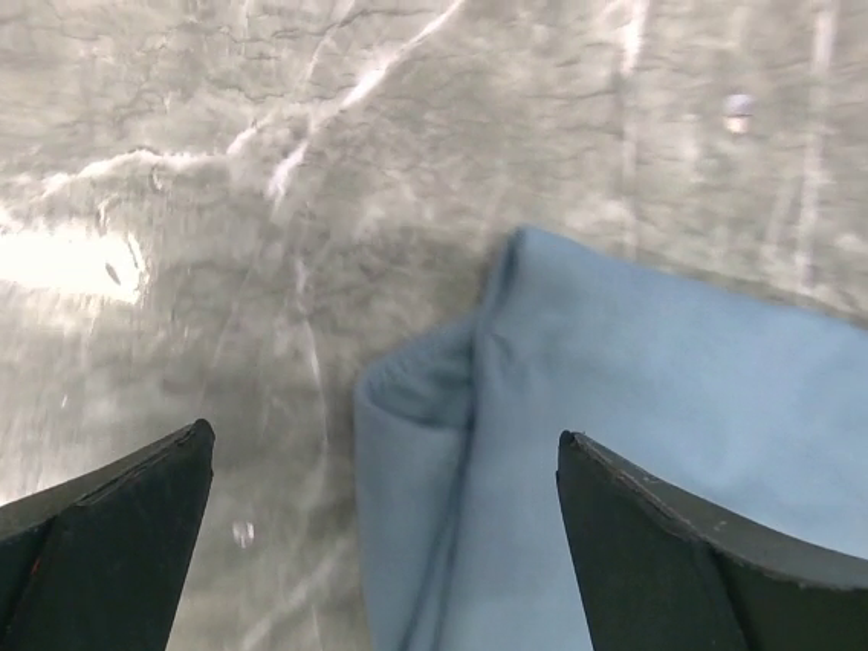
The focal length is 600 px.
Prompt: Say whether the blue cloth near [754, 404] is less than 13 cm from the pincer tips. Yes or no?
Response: no

